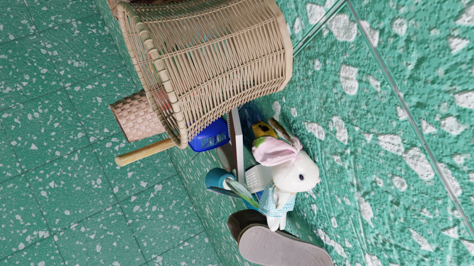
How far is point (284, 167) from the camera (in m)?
0.528
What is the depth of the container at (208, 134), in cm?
94.4
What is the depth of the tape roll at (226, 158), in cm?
103.0
